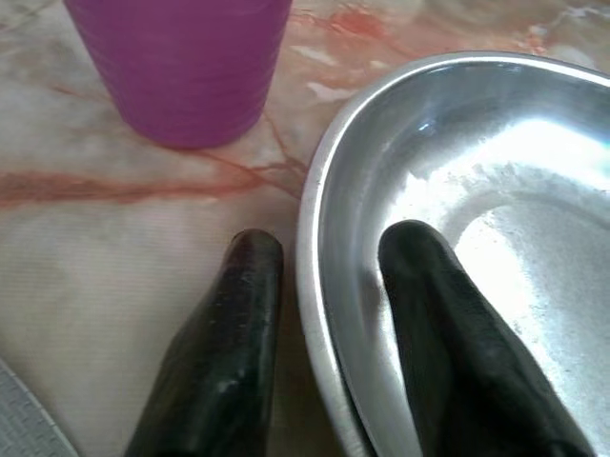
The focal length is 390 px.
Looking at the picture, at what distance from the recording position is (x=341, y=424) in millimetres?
70

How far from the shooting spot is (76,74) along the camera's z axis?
5.94 inches

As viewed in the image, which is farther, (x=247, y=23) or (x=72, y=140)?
(x=72, y=140)

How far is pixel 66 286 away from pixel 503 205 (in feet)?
0.499

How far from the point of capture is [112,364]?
0.317ft

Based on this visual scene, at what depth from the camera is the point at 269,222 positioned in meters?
0.127

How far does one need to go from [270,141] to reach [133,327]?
81 millimetres

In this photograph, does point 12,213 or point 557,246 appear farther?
point 557,246

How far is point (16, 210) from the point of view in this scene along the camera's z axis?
11.5 cm

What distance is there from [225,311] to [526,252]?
0.120 metres

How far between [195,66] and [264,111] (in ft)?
0.187

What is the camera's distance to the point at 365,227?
5.00 inches

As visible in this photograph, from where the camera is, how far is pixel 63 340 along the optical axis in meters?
0.098

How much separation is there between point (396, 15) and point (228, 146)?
5.73 inches

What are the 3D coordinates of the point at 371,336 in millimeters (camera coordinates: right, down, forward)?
(17, 30, 107)

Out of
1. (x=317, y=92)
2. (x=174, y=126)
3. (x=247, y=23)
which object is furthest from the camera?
(x=317, y=92)

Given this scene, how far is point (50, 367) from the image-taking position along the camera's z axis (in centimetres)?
9.4

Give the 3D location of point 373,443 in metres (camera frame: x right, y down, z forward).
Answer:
(0.011, 0.038, 0.068)

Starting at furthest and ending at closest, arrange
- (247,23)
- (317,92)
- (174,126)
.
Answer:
1. (317,92)
2. (174,126)
3. (247,23)

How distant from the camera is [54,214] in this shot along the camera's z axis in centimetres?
11.7

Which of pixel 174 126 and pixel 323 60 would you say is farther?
pixel 323 60

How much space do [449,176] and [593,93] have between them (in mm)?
63

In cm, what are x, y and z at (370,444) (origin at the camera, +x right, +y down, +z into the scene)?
(1.1, 3.8, 6.7)
